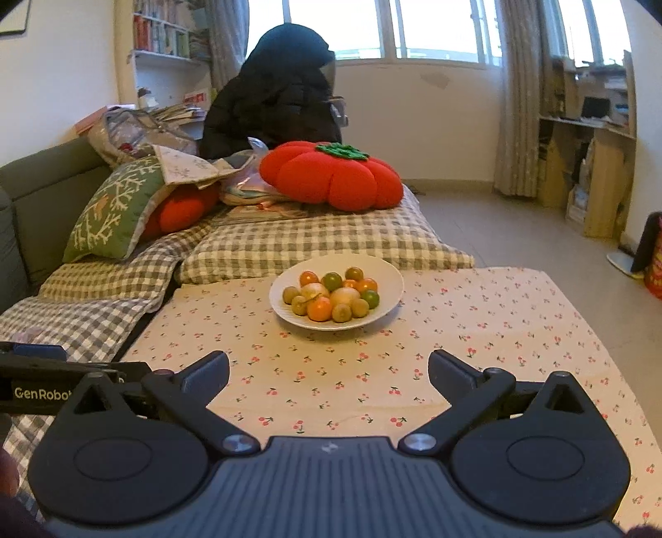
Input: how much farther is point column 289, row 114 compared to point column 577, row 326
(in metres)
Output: 0.793 m.
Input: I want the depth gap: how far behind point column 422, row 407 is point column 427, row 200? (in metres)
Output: 1.813 m.
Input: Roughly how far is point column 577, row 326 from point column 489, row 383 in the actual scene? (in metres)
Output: 0.474 m.
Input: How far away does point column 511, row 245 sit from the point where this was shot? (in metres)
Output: 1.457 m.
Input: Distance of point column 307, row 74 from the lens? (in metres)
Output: 1.222 m.
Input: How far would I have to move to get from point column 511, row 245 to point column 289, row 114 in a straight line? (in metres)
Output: 1.296 m.
